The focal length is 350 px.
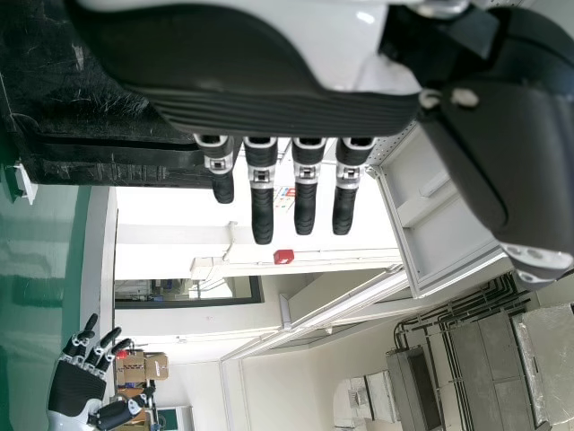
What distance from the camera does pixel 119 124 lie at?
0.299 metres

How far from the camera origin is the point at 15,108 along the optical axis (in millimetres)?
250

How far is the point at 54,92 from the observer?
25.3 cm

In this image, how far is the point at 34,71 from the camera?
0.229m

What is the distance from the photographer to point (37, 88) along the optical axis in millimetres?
242

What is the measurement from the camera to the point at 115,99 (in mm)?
279

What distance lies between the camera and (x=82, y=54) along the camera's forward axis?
0.773 ft

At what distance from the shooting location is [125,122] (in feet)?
0.981

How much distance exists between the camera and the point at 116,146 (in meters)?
0.280
